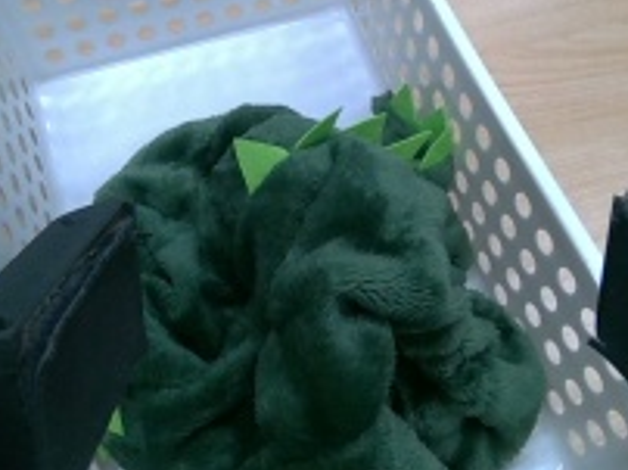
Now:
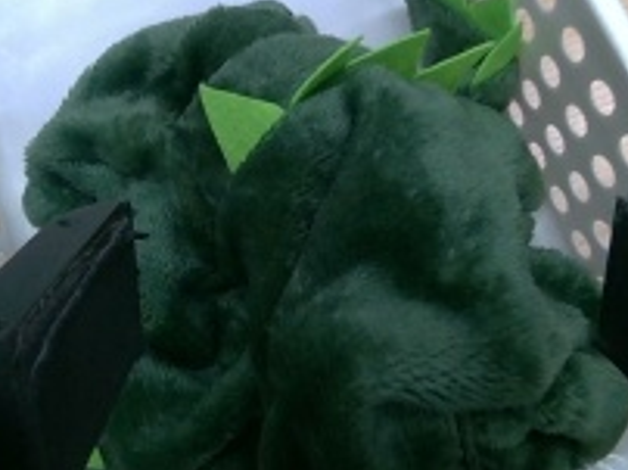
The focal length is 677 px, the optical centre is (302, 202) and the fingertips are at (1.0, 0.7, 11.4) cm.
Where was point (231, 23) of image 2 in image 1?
[254, 112]
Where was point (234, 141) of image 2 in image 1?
[254, 172]
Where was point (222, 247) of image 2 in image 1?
[238, 247]
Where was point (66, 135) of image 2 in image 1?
[127, 182]
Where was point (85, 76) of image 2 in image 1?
[142, 150]
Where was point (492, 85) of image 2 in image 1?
[434, 171]
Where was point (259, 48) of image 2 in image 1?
[275, 119]
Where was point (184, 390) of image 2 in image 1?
[196, 364]
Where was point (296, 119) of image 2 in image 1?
[297, 158]
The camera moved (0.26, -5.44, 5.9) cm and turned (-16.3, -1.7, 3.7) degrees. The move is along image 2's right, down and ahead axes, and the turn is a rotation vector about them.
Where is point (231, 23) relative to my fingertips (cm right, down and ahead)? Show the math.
In image 1: (254, 112)
Lens distortion: small
Without the rotation = (254, 112) rotated by (16.3, 1.7, -3.7) degrees = (258, -94)
Parallax in y = -94 - 23 = -117 px
Pixels from centre = -94 - 202 = -296 px
Depth = (focal length * move down - pixels from centre * move ahead) / parallax = (677 * (-5.44) - (-296) * 5.9) / (-117) = (-3682.88 - (-1746.4)) / (-117) = -1936.48 / (-117) = 16.6 cm
Right of the camera = (x - centre x) * depth / focal length = (231 - 302) * 16.6 / 677 = -1.7 cm
Down from the camera = (y - centre y) * depth / focal length = (23 - 202) * 16.6 / 677 = -4.4 cm
From the fingertips = (right, down, depth) - fingertips = (-1.7, -4.4, 16.6) - (1.0, 0.7, 11.4) = (-2.7, -5.1, 5.2) cm
Would the fingertips close on that exact spot? no
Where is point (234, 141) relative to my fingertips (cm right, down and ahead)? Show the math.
In image 1: (254, 172)
Lens distortion: small
Without the rotation = (254, 172) rotated by (16.3, 1.7, -3.7) degrees = (264, -26)
Parallax in y = -26 - 141 = -167 px
Pixels from centre = -26 - 202 = -228 px
Depth = (focal length * move down - pixels from centre * move ahead) / parallax = (677 * (-5.44) - (-228) * 5.9) / (-167) = (-3682.88 - (-1345.2)) / (-167) = -2337.68 / (-167) = 14.0 cm
Right of the camera = (x - centre x) * depth / focal length = (234 - 302) * 14.0 / 677 = -1.4 cm
Down from the camera = (y - centre y) * depth / focal length = (141 - 202) * 14.0 / 677 = -1.3 cm
From the fingertips = (right, down, depth) - fingertips = (-1.4, -1.3, 14.0) - (1.0, 0.7, 11.4) = (-2.4, -2.0, 2.6) cm
Would the fingertips close on that exact spot? no
